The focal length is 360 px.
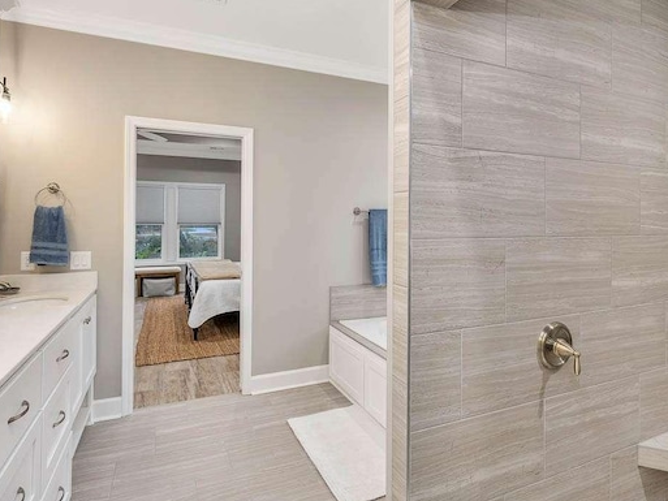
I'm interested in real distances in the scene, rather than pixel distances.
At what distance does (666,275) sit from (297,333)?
233 centimetres

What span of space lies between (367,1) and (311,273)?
2.01 metres

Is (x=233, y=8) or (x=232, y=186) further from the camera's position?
(x=232, y=186)

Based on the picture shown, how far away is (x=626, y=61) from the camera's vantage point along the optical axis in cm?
139

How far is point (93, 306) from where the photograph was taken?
2286 mm

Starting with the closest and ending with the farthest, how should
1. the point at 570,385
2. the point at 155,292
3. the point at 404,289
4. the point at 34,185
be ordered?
the point at 404,289, the point at 570,385, the point at 34,185, the point at 155,292

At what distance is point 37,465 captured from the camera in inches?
46.3

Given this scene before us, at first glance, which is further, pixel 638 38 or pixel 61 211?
pixel 61 211

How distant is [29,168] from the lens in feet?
7.25

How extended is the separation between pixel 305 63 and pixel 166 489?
123 inches

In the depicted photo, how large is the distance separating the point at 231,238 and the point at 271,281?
15.5 feet

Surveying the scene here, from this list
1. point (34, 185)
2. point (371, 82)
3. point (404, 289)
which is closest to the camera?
point (404, 289)

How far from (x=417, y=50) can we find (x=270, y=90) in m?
2.18

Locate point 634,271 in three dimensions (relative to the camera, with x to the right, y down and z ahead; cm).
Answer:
(110, 8, 142)

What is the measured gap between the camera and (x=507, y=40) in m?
1.15

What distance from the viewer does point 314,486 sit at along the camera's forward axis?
6.28 feet

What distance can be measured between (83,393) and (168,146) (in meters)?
5.36

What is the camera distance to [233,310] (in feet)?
13.8

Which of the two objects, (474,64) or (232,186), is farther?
(232,186)

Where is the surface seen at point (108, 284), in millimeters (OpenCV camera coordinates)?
(-1619, 242, 2437)

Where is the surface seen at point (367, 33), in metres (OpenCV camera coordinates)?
(0.24, -1.60, 2.64)

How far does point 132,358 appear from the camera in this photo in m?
2.53

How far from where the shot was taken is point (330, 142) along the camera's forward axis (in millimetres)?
3136
